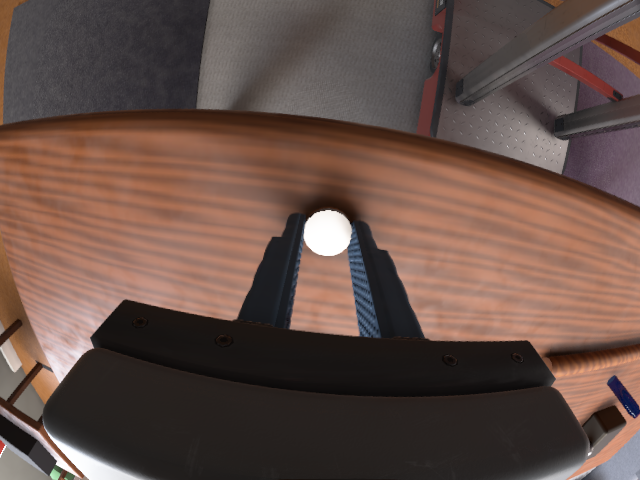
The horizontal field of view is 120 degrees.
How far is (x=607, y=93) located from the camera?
0.45 m

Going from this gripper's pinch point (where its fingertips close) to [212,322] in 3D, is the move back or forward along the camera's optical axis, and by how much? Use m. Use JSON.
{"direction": "back", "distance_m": 0.133}

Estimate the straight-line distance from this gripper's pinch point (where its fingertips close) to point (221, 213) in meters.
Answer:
0.08

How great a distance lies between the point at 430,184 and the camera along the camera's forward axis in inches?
7.90

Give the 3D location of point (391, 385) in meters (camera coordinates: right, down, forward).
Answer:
(0.016, 0.033, 0.063)

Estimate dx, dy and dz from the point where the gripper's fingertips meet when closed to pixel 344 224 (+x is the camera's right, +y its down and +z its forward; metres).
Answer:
(0.011, -0.006, -0.011)

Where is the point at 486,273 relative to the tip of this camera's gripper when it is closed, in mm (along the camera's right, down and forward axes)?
(134, 32, 19)

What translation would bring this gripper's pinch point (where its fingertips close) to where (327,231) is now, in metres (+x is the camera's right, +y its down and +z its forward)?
(0.000, -0.001, -0.009)

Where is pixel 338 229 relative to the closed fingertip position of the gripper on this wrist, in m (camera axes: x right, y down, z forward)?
(0.007, -0.002, -0.009)

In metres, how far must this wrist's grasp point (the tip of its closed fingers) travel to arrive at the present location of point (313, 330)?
0.09

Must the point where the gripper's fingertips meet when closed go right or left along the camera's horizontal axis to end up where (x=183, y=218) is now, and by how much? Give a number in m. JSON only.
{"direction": "left", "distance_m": 0.107}

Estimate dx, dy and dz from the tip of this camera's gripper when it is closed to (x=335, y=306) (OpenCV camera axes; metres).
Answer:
(0.008, 0.058, 0.032)

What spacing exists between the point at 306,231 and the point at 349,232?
0.03 metres

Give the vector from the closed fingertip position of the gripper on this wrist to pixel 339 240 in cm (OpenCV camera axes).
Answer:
(0.8, 0.5, -0.6)

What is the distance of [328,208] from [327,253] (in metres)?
0.03

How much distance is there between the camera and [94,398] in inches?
1.72

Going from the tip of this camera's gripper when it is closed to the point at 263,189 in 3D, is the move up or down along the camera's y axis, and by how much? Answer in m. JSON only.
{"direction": "up", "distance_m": 0.030}

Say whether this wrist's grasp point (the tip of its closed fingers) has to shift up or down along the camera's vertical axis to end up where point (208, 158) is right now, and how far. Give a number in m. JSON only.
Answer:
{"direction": "up", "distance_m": 0.052}

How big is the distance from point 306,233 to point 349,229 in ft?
0.09

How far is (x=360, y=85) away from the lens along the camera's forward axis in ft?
2.89
